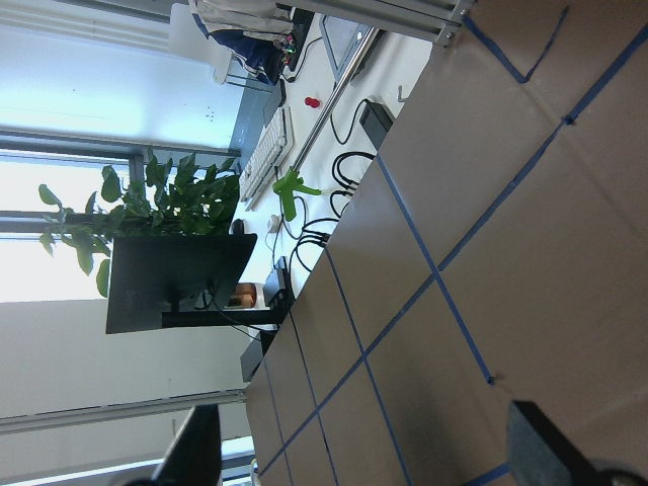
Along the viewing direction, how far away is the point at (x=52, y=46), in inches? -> around 126.1 in
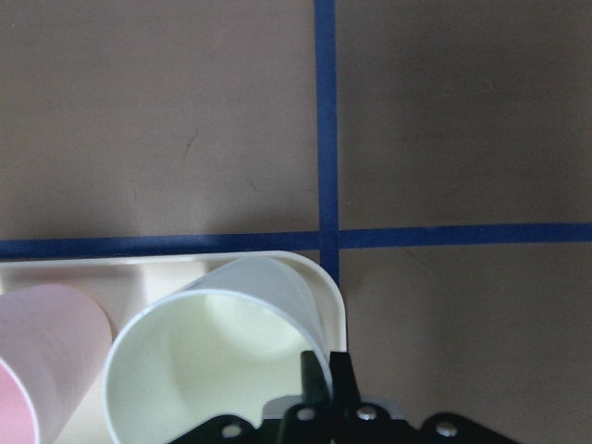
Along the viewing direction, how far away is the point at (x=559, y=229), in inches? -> around 8.6 in
